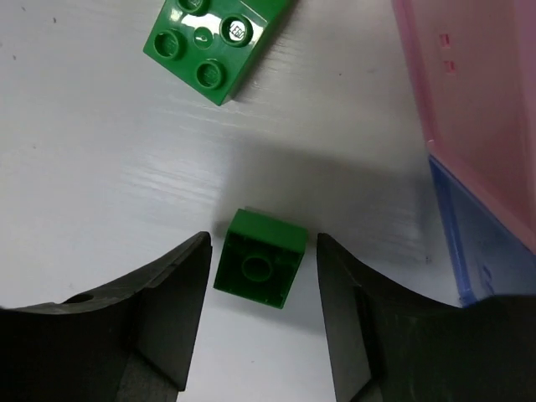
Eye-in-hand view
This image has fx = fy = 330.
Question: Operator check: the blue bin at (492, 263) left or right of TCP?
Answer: With the gripper as reference, the blue bin at (492, 263) sits to the right.

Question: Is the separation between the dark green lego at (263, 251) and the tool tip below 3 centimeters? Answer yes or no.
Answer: Yes.

